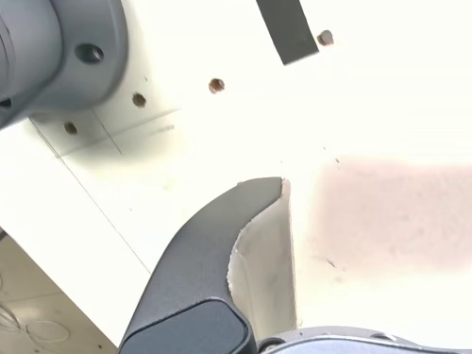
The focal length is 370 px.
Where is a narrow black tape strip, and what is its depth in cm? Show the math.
Pixel: (285, 25)
Edges: (267, 27), (303, 13)
Apparent span = sqrt((303 - 267)**2 + (27 - 13)**2) = 39 px
True span ~ 1.9 cm
Depth = focal length * true span / apparent span = 370 * 1.9 / 39 = 18.0 cm
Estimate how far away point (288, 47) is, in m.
0.19
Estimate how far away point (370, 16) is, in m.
0.17
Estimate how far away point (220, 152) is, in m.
0.23
